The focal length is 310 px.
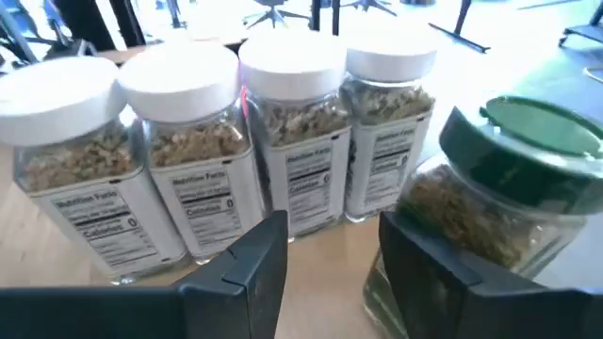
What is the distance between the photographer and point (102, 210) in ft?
0.412

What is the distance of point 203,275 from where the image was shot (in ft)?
0.203

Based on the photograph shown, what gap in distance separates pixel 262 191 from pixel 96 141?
7.1 cm

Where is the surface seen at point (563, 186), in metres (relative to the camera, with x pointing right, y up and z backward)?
(0.056, -0.004, -0.066)

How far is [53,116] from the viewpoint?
0.317 ft

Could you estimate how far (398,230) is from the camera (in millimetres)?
89

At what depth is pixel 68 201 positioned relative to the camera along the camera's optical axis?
0.388ft

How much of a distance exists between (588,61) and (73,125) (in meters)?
3.128

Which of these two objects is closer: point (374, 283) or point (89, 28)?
point (374, 283)

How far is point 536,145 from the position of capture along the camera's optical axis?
7.1cm

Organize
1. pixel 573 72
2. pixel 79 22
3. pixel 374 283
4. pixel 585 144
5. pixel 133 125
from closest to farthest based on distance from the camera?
pixel 585 144, pixel 133 125, pixel 374 283, pixel 79 22, pixel 573 72

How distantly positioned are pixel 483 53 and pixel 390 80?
9.047 feet

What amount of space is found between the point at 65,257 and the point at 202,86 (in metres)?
0.214

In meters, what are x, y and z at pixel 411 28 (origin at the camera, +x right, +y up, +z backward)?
(0.050, 0.068, -0.146)

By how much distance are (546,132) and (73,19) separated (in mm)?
755

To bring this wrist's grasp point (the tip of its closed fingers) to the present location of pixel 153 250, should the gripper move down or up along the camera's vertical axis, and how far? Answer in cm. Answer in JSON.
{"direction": "down", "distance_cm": 2.0}

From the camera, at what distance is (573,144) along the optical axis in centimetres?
7.2

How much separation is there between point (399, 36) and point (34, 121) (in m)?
0.143

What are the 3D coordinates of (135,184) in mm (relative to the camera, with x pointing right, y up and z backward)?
(-69, -5, -122)

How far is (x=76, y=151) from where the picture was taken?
4.25 inches

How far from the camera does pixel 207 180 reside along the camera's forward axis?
13.0 centimetres

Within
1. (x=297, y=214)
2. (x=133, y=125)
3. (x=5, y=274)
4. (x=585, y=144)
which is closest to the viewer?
(x=585, y=144)

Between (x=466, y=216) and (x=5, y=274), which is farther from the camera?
(x=5, y=274)

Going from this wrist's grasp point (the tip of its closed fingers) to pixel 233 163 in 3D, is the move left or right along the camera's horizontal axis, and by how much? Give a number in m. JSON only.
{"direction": "left", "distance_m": 0.041}

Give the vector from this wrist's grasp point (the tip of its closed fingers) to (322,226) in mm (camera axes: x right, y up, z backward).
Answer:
(-1, -14, -71)

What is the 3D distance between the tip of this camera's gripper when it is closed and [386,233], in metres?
0.019

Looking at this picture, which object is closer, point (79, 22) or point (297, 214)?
point (297, 214)
